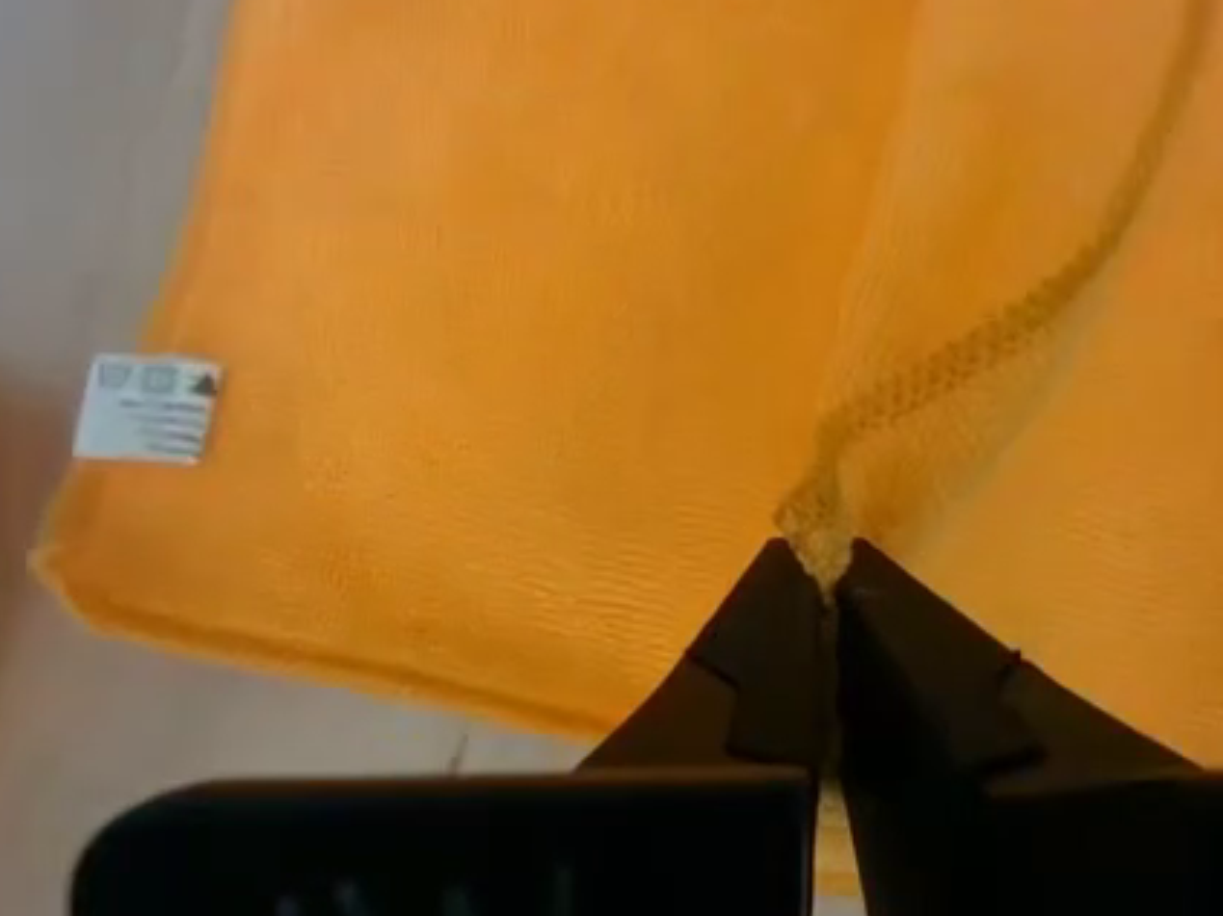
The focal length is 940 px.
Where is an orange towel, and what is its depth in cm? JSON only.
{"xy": [651, 151], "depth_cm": 17.5}
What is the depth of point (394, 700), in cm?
18.1
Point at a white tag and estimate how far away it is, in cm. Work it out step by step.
Location: (151, 394)
Endpoints: (82, 404), (212, 412)
Size in the image = sqrt((212 - 82)^2 + (412 - 404)^2) = 130 px
Actual size ≈ 2.6 cm
Distance = focal length * actual size / size in the image = 940 * 2.6 / 130 = 18.8 cm
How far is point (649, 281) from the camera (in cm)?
17.4
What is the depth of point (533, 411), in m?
0.174
